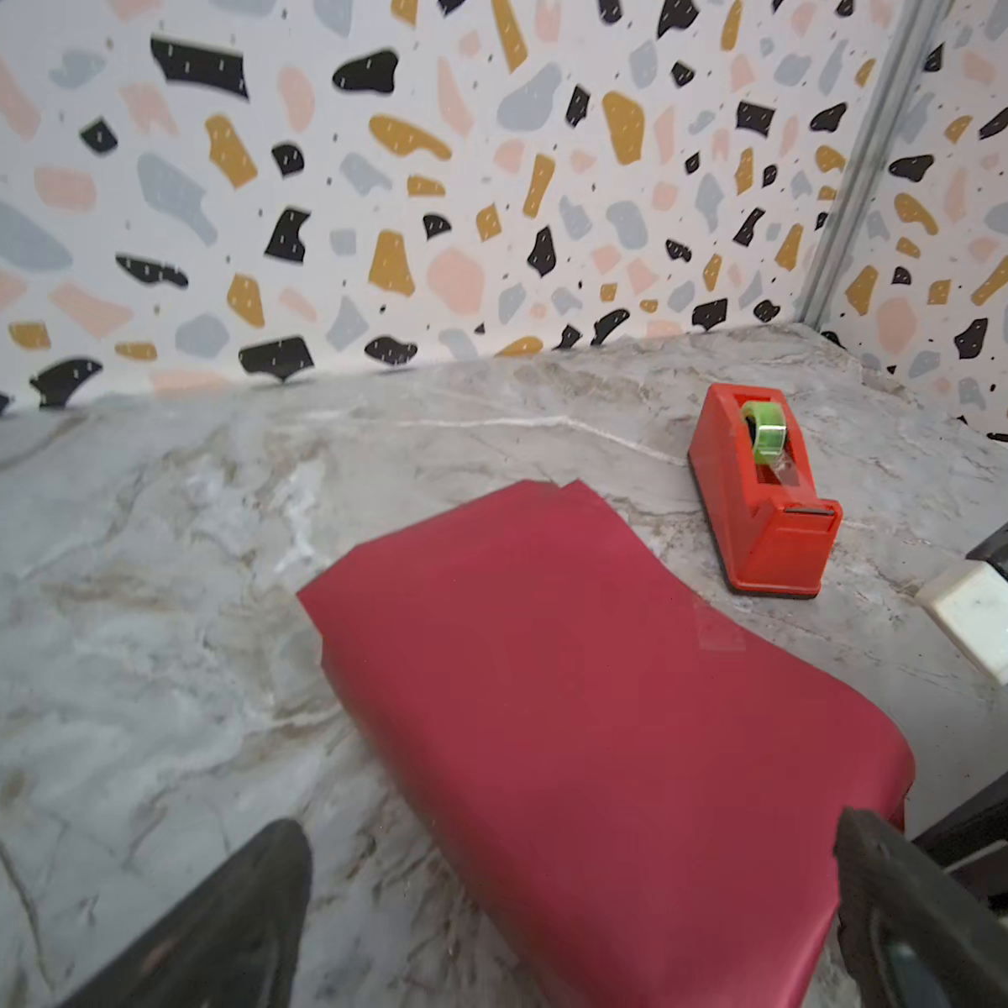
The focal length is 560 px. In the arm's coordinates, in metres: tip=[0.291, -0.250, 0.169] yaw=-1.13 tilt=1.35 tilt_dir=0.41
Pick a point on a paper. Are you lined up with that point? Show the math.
Paper: pixel (607, 741)
Going straight down, the gripper lands: below the picture
Error right in the picture ~ 0.026 m
Error up in the picture ~ 0.069 m
Picture right, in the arm's axes = (cos(yaw), sin(yaw)) = (cos(-1.13), sin(-1.13)) = (0.427, -0.904)
Picture up, in the arm's axes = (-sin(yaw), cos(yaw)) = (0.904, 0.427)
Move = error right * picture right + error up * picture up = 0.026 * (0.427, -0.904) + 0.069 * (0.904, 0.427) = (0.073, 0.006) m
New position = tip + move = (0.291, -0.250) + (0.073, 0.006) = (0.364, -0.244) m
Length of the move = sqrt(0.073**2 + 0.006**2) = 0.073 m
Lined up (within 0.02 m)? 0.073 >= 0.02, so no
